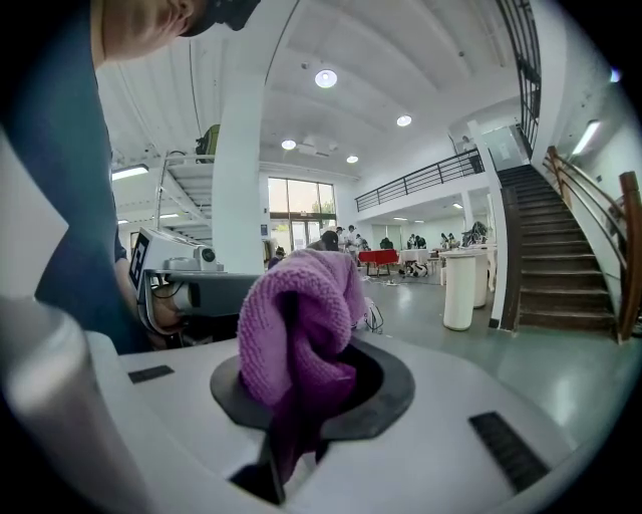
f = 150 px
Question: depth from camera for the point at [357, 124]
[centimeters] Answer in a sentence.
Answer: Relative to the camera, the point at [357, 124] sits at a depth of 461.6cm.

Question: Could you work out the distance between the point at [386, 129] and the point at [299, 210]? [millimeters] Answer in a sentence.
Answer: The estimated distance from the point at [299, 210] to the point at [386, 129] is 5137mm.

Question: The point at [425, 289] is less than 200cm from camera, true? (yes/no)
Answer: No

